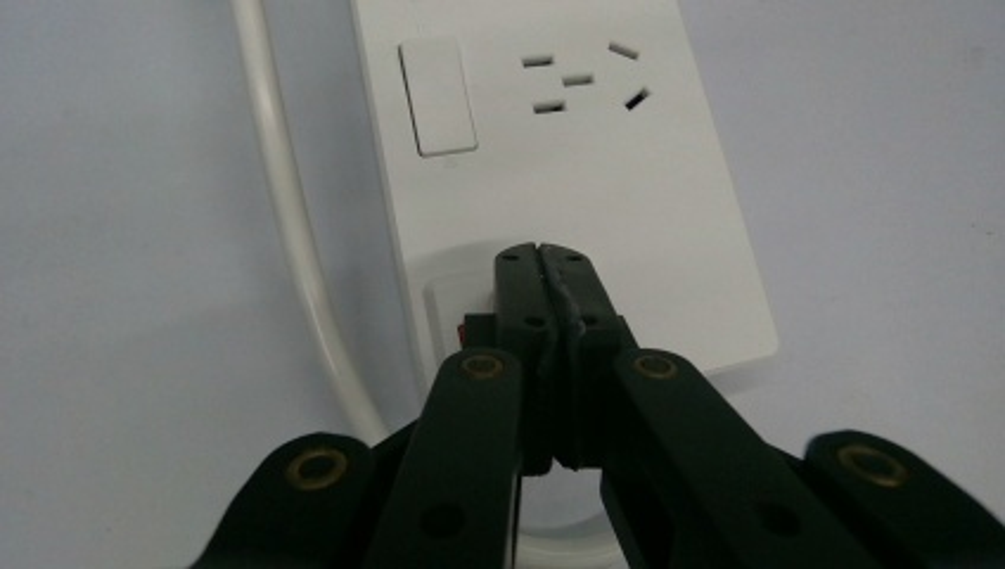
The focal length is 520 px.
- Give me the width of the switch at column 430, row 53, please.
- about 13 mm
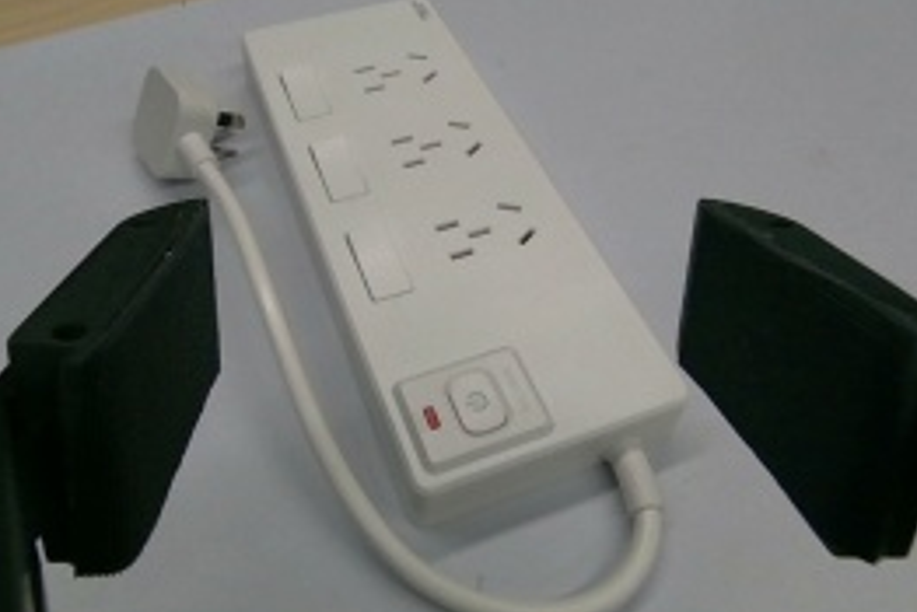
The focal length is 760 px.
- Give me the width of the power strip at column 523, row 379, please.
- about 83 mm
